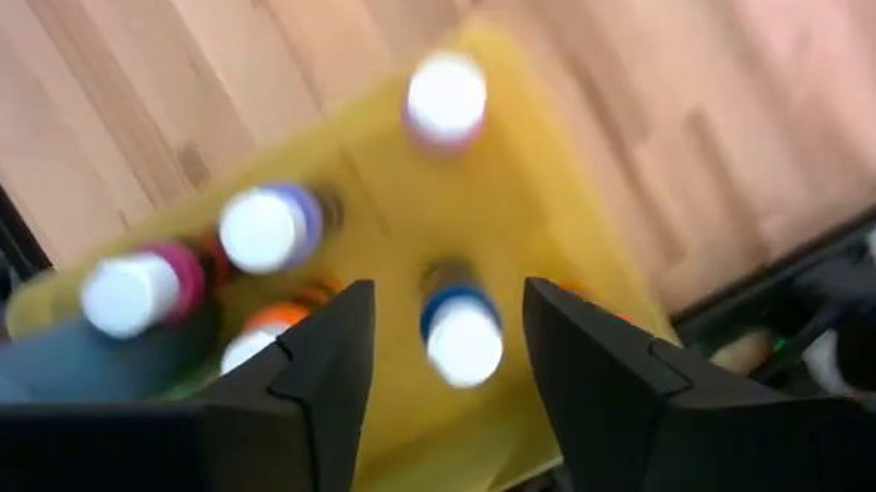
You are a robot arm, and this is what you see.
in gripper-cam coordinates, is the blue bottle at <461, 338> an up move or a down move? Down
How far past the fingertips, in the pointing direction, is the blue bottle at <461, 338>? 2.1 in
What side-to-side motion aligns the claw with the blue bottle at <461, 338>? 0.3 in to the right
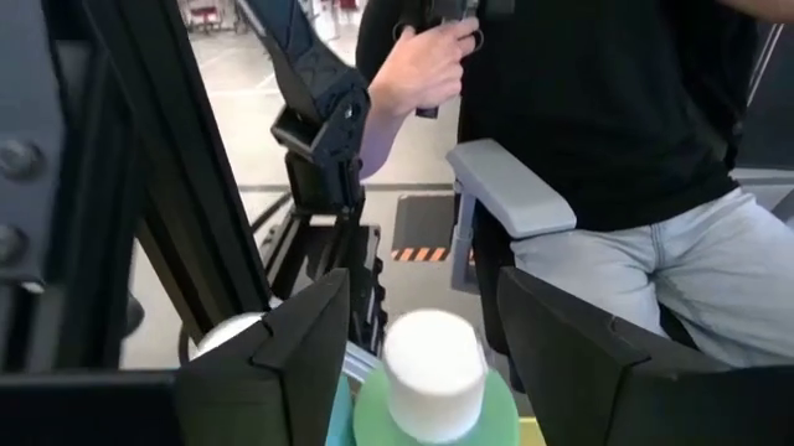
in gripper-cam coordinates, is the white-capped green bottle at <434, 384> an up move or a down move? Down
